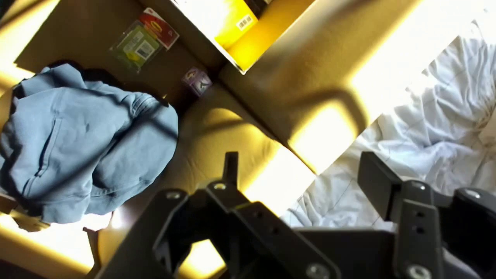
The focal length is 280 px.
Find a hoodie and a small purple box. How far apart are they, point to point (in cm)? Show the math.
Hoodie: at (85, 143), depth ≈ 68.5 cm
Small purple box: at (196, 80), depth ≈ 89.9 cm
Gap in the image plane ≈ 30.0 cm
Depth gap = 89.9 − 68.5 = 21.4 cm
Distance = √(gap in the image plane² + depth gap²) = √(30.0² + 21.4²) = 36.9 cm
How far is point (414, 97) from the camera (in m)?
0.89
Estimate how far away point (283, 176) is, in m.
0.67
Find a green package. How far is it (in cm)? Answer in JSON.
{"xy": [137, 48], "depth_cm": 81.5}
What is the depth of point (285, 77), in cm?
68.4
